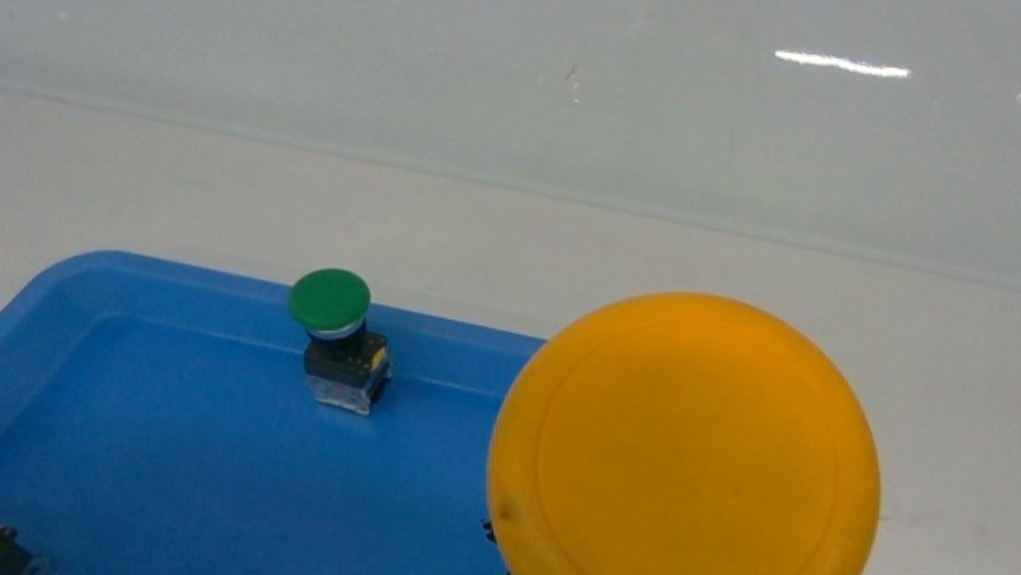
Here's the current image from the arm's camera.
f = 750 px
sensor-to-green button at (x=331, y=299) distance (centimeters):
35
gripper opening for the green button at (x=331, y=299) (centimeters):
4
the green button at (x=331, y=299) distance from the yellow button at (x=685, y=470) (centimeters):
31
the yellow button at (x=685, y=470) camera depth (centimeters):
7
